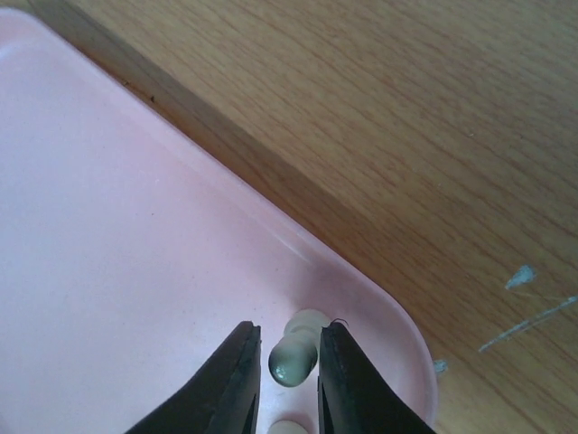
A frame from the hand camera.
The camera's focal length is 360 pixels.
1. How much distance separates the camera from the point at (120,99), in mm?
Approximately 126 mm.
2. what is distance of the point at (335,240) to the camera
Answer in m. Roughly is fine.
Maybe 0.11 m.
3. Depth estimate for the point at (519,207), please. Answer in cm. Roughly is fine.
About 10 cm.
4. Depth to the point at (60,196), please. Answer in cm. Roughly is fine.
The point at (60,196) sits about 14 cm away.
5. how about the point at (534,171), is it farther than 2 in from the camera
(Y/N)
Y
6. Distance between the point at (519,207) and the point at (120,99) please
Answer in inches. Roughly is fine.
Best guess: 5 in.
